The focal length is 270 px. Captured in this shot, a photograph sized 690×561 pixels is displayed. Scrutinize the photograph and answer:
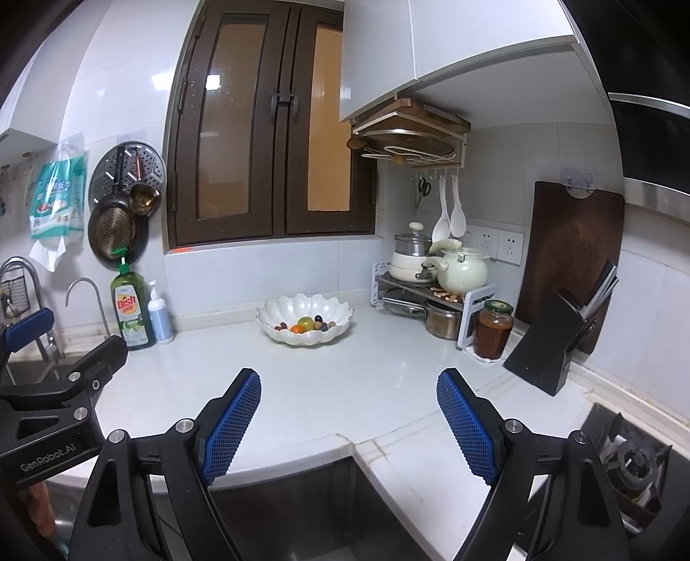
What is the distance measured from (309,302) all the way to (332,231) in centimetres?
28.1

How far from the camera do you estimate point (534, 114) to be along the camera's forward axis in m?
0.444

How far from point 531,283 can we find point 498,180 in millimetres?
324

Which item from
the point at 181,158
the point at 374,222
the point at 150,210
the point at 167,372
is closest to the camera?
the point at 167,372

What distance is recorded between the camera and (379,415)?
0.463 metres

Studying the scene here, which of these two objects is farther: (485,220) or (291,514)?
(485,220)

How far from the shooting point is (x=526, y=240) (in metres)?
0.620

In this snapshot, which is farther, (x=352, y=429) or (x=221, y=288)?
(x=221, y=288)

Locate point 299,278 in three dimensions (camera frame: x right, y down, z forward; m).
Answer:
(-0.169, -0.059, 0.898)

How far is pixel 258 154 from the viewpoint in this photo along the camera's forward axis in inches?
30.10

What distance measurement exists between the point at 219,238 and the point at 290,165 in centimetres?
34.4

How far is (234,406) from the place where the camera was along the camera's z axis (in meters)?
0.085

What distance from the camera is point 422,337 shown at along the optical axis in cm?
77.3

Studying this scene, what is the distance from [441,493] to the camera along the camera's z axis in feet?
0.952

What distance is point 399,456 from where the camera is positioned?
0.367 meters

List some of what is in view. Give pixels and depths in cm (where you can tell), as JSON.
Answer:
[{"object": "jar", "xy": [491, 330], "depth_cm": 61.2}, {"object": "stove burner", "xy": [634, 466]}, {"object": "knife block", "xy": [556, 345], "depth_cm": 44.8}]

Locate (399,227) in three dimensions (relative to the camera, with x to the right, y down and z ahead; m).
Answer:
(0.196, -0.271, 1.009)

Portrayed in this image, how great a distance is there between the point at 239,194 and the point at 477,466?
36.50 inches
